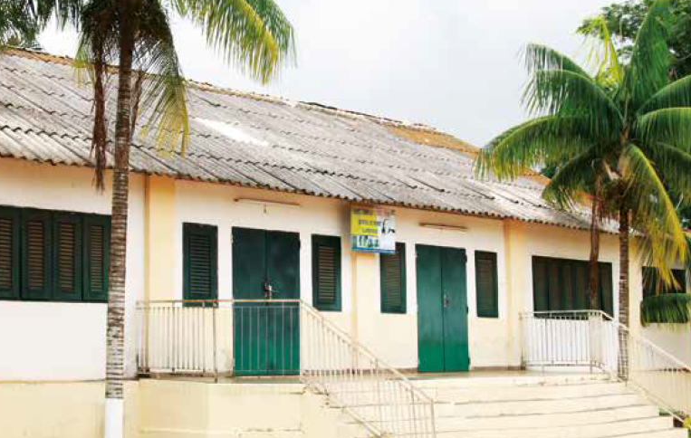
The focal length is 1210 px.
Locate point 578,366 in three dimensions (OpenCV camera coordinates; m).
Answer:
(4.00, 2.54, 20.64)

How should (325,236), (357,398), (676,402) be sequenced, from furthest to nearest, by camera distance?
(676,402) > (325,236) > (357,398)

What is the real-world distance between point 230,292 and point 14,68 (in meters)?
4.95

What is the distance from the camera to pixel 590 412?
55.3 ft

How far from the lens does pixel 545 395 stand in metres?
16.8

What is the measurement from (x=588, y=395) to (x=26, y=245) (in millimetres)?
8207

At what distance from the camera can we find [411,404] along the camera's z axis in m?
14.3

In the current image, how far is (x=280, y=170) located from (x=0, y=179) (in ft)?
14.6

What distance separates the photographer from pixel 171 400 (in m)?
14.9

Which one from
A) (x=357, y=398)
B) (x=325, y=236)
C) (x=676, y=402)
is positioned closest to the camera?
(x=357, y=398)

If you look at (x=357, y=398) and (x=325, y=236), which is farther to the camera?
(x=325, y=236)

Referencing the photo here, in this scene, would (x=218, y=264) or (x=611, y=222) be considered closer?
(x=218, y=264)

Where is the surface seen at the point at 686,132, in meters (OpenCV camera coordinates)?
(5.14, -1.31, 18.11)

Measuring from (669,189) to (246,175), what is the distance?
7.93m

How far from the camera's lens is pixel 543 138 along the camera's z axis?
1887 centimetres

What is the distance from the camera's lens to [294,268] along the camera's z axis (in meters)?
17.8

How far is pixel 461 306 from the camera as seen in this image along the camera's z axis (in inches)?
802

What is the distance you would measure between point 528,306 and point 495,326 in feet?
3.23

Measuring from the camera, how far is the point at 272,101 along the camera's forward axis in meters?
23.7

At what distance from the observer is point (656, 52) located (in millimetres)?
19018

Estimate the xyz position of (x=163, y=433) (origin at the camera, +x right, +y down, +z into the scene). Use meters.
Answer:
(-2.23, 2.62, 14.84)

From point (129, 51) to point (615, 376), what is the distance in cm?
936

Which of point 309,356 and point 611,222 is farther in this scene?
point 611,222
